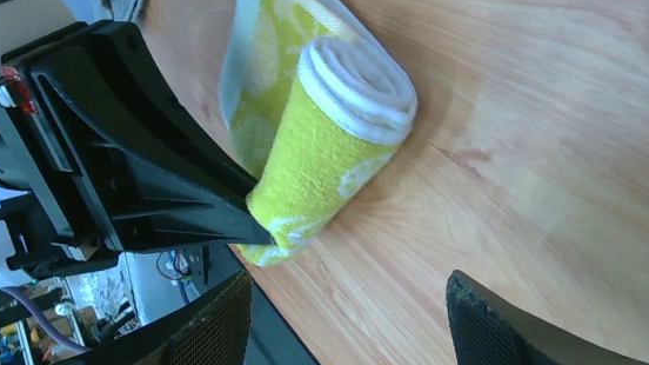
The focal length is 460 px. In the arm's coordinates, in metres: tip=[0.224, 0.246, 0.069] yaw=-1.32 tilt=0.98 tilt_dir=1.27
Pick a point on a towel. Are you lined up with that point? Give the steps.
Towel: pixel (318, 105)
Where the gripper would land if lowered vertically: (466, 235)
Error right in the picture ≈ -0.038 m
Error up in the picture ≈ 0.051 m
Picture right, in the arm's axes = (cos(yaw), sin(yaw)) = (cos(-1.32), sin(-1.32)) = (0.248, -0.969)
Picture up, in the arm's axes = (-sin(yaw), cos(yaw)) = (0.969, 0.248)
Move = error right × picture right + error up × picture up = -0.038 × (0.248, -0.969) + 0.051 × (0.969, 0.248) = (0.040, 0.049) m
Target = tip + move = (0.224, 0.246) + (0.040, 0.049) = (0.264, 0.295) m
Distance to move = √(0.040² + 0.049²) = 0.063 m
Lined up (within 0.02 m)? 0.063 ≥ 0.02, so no
